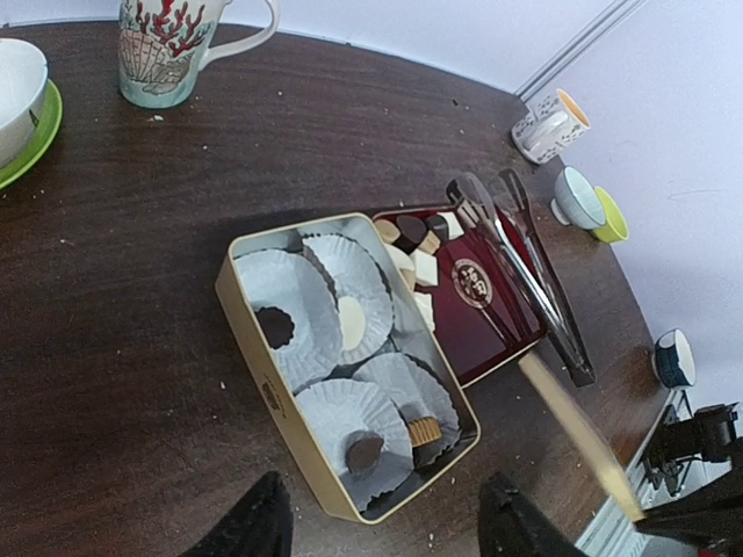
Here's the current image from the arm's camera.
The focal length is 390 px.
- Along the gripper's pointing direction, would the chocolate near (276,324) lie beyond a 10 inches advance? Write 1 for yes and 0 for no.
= 0
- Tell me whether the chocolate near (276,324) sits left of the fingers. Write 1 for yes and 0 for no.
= 1
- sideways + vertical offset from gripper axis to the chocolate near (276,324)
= left 2.8 inches, then down 1.4 inches
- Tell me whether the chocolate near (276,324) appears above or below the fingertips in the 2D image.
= above
